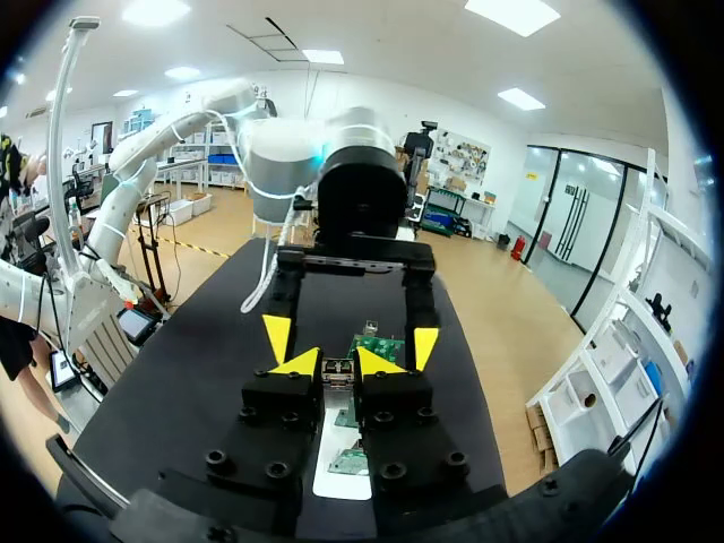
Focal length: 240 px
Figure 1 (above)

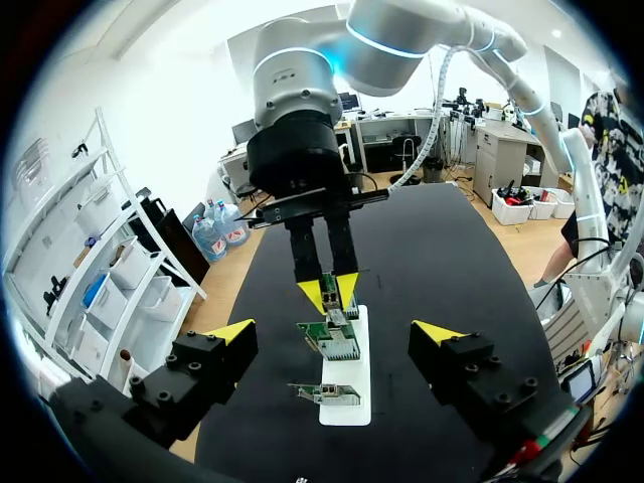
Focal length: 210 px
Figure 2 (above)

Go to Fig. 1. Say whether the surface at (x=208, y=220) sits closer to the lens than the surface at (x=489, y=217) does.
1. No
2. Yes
2
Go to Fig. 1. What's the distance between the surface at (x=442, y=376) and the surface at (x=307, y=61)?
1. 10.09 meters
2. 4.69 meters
2
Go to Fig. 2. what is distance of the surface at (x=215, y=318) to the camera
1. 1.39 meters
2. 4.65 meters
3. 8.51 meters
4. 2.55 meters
1
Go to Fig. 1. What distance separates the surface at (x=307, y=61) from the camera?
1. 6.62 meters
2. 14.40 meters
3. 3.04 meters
3
